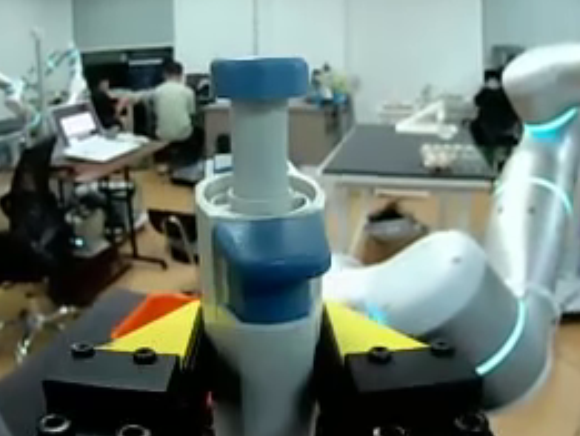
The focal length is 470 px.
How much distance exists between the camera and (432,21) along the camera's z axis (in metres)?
4.678

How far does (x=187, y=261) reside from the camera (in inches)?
81.93

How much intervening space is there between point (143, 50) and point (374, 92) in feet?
9.435

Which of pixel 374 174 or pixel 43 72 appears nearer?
pixel 374 174

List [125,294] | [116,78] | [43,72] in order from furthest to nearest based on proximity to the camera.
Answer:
1. [116,78]
2. [43,72]
3. [125,294]

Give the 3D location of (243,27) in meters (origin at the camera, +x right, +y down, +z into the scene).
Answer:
(-0.529, -2.180, 5.112)

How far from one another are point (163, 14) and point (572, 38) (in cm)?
493.7

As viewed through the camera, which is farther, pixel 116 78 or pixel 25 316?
pixel 116 78

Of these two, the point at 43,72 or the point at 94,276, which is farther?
the point at 43,72

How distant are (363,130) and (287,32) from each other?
2.717 metres

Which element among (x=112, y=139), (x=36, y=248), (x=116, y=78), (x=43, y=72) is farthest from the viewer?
(x=116, y=78)

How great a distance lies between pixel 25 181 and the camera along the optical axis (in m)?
1.547

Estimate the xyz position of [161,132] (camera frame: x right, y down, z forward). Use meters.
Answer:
(-1.257, -0.817, 4.438)

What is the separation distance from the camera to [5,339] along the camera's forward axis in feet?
6.182

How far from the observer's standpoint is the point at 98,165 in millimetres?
2034

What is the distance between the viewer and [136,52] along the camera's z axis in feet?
17.770

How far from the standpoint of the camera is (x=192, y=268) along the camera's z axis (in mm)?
2746

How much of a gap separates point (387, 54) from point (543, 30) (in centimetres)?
188.9

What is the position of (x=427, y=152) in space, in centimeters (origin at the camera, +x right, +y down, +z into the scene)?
(59.1, -26.5, 194.9)

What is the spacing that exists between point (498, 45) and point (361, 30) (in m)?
1.591

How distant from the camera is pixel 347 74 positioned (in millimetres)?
5004

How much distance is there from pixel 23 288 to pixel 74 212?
1.893 ft

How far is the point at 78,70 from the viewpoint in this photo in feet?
10.327
